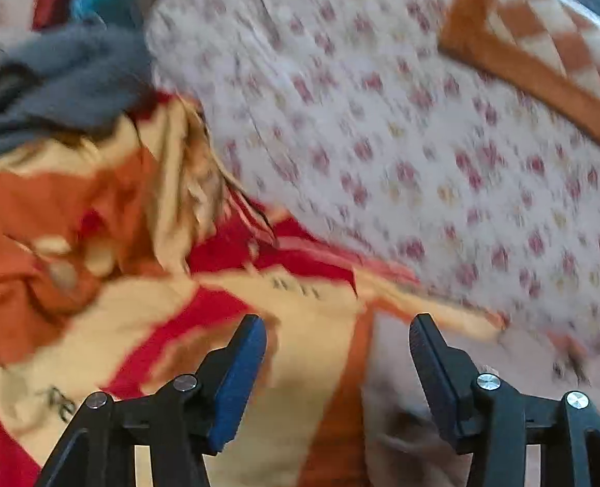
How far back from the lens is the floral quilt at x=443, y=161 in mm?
367
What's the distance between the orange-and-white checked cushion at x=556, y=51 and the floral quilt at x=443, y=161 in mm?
265
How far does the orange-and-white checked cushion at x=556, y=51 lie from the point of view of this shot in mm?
283
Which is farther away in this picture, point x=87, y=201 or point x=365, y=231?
point x=365, y=231
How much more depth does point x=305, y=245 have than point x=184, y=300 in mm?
118
